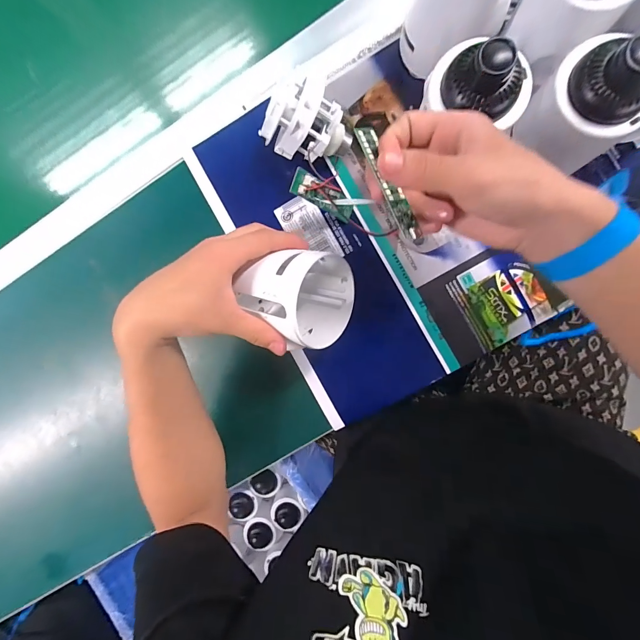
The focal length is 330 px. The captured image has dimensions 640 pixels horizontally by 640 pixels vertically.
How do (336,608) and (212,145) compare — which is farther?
(212,145)

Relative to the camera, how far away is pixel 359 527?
0.296 metres

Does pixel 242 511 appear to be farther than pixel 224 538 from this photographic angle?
Yes

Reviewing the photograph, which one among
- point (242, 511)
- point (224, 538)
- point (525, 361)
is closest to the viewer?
point (224, 538)

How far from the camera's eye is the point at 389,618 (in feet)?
0.721

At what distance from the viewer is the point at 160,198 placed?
14.63 inches

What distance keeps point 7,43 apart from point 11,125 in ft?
0.608

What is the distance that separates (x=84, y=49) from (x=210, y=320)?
2.448 feet

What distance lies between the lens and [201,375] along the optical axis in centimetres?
36.0

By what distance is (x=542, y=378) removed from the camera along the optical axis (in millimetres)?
423

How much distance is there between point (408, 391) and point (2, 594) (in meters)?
0.563

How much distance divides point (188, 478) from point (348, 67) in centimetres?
43.5

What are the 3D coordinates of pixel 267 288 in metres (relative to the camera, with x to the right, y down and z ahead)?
(-0.040, -0.024, 0.249)

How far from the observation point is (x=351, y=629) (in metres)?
0.210

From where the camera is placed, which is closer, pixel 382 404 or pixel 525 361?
pixel 382 404

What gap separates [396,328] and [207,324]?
0.648 ft

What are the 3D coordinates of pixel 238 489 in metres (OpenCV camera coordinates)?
(-0.186, 0.386, 0.744)

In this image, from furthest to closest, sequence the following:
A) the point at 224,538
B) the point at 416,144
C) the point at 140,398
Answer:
the point at 224,538 > the point at 140,398 > the point at 416,144

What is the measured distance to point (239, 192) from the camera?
36.0cm

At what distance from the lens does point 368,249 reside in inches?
13.65

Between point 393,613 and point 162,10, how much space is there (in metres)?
0.975

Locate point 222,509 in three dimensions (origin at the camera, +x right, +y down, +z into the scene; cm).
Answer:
(-9.7, 18.8, 32.5)

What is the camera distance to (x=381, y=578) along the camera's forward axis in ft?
0.796
